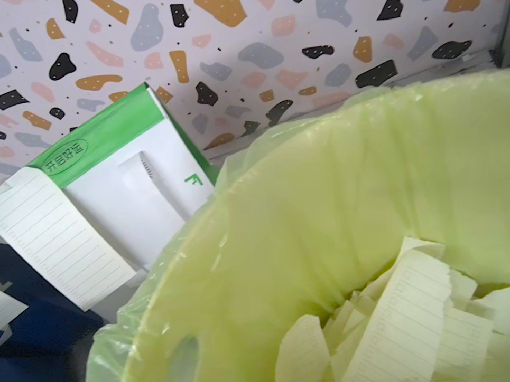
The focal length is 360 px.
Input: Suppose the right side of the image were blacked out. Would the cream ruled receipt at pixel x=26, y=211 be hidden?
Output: no
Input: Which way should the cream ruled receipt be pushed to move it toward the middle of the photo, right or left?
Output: right
